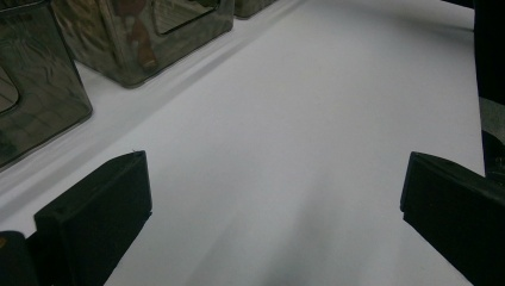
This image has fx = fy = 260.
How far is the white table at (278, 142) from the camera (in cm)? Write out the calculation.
Actual size ≈ 32.9 cm
Endpoints: (48, 142), (480, 142)
Apparent size = 480 - 48 = 432 px
Depth = focal length × actual size / apparent size = 260 × 32.9 / 432 = 19.8 cm
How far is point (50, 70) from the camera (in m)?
0.147
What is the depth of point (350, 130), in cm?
20.8
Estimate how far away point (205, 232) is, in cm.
14.0
